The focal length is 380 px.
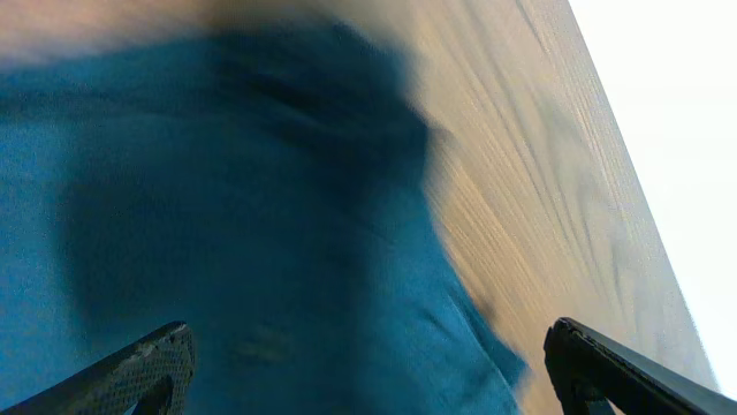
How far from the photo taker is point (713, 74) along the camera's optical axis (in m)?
0.315

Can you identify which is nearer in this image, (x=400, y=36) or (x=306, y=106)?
(x=306, y=106)

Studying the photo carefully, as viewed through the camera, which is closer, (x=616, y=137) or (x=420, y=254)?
(x=420, y=254)

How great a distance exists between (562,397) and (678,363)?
2.149ft

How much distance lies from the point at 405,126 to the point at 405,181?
0.119 feet

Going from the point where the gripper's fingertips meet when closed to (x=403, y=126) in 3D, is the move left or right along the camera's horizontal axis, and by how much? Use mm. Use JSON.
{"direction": "right", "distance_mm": 22}

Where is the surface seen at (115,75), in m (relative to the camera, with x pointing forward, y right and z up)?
(0.157, -0.109, 0.056)

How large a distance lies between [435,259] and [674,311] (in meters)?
0.489

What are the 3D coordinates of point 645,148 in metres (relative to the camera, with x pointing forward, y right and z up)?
(0.408, 0.302, 0.066)

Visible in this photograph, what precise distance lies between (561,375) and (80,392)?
9.7cm

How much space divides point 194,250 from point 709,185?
19.86 inches

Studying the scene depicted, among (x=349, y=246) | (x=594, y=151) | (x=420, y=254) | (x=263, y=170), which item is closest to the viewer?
(x=263, y=170)

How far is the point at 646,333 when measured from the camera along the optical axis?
1.590 ft

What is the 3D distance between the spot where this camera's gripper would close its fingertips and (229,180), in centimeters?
12.4

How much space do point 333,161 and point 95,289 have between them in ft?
0.423

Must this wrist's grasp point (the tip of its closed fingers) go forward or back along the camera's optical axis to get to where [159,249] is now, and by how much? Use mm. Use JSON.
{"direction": "forward", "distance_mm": 75}

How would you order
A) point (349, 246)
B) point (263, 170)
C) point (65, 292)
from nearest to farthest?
1. point (65, 292)
2. point (263, 170)
3. point (349, 246)

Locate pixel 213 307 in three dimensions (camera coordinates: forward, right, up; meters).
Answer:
(0.185, -0.078, -0.049)

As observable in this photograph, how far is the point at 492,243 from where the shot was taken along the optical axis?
0.301 m

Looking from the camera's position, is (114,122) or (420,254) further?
(420,254)

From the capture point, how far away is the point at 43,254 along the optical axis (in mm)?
147

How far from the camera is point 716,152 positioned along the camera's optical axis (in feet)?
1.204

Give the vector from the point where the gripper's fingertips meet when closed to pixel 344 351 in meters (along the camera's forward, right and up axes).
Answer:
(0.134, -0.015, -0.054)

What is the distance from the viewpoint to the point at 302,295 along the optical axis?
21.1 cm

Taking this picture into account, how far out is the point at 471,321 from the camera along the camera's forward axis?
0.292 m

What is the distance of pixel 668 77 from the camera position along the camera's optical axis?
0.340 meters

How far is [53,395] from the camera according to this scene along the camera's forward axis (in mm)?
60
